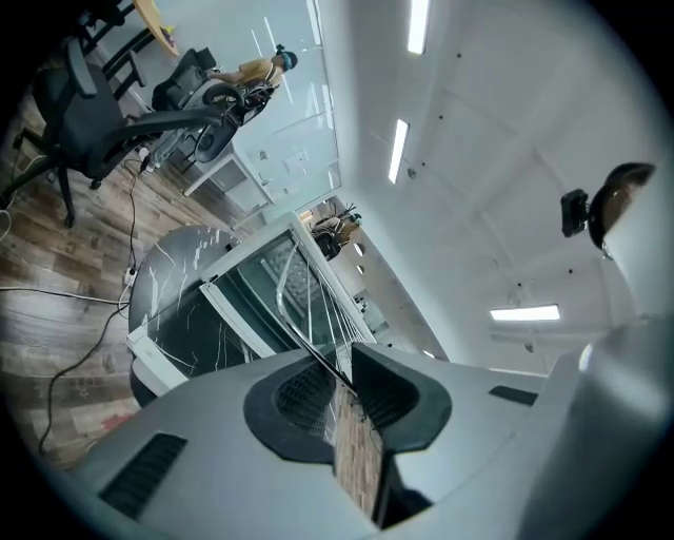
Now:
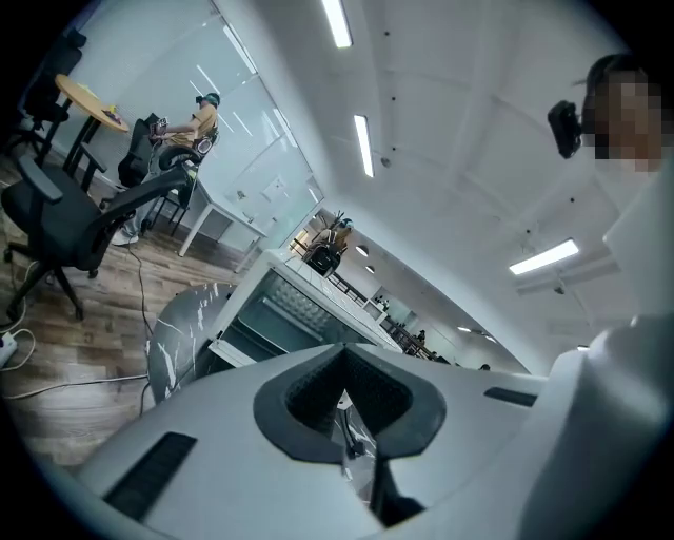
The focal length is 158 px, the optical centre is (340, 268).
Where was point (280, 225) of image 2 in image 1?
[290, 198]
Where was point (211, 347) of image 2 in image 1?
[201, 288]
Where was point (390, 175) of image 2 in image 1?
[411, 187]
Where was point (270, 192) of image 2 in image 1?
[291, 163]
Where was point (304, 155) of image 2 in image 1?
[337, 139]
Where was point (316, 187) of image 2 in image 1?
[336, 173]
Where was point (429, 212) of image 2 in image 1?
[434, 235]
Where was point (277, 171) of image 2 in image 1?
[305, 145]
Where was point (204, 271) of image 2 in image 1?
[203, 218]
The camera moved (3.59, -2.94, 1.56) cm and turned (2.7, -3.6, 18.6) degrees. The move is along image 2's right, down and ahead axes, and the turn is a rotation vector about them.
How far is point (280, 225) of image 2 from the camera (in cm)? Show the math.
Same point in image 1: (290, 198)
Lens distortion: small
With the camera's turn undone = (290, 198) rotated by (-2.7, 3.6, -18.6) degrees = (284, 225)
Disparity in x = 284 − 280 = 4 px, too small to triangulate
Depth by eye ≈ 358.2 cm
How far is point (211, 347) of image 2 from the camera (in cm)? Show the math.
Same point in image 1: (201, 288)
Lens distortion: too large to triangulate
Depth by eye ≈ 25.7 cm
